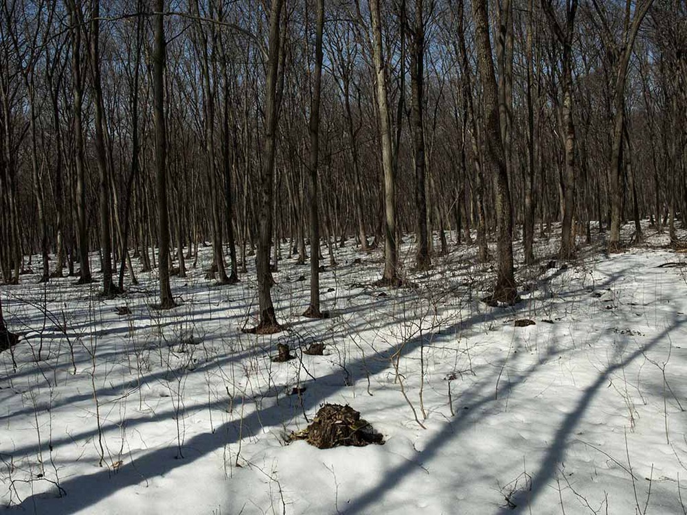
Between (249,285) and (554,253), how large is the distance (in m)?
8.22

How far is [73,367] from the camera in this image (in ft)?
15.7

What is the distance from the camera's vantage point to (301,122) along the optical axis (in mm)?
19688

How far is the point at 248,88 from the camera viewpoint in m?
17.2

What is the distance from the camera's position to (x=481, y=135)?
20.7 meters

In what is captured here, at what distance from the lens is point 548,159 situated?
2694 cm

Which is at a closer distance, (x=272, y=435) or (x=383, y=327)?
(x=272, y=435)

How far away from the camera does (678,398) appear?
12.4 feet

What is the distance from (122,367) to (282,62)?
5142mm

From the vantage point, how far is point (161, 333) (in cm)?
568

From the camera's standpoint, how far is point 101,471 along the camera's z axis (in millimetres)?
2949

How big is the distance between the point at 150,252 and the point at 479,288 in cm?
2242

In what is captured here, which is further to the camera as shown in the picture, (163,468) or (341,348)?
(341,348)

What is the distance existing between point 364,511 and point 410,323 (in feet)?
12.9

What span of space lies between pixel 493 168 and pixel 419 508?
17.9ft

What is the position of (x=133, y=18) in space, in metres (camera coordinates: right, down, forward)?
(-5.68, -6.48, 12.85)

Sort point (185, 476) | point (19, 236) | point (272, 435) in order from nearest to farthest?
1. point (185, 476)
2. point (272, 435)
3. point (19, 236)

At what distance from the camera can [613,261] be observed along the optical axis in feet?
34.1

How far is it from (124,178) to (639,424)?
22.0 meters

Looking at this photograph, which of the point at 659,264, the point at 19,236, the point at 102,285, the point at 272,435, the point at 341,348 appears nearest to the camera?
the point at 272,435

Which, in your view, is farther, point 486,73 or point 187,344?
point 486,73

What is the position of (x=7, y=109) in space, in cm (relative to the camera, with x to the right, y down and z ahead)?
(-986, -434, 1393)

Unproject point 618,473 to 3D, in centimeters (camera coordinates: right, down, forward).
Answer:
(167, 131, 288)
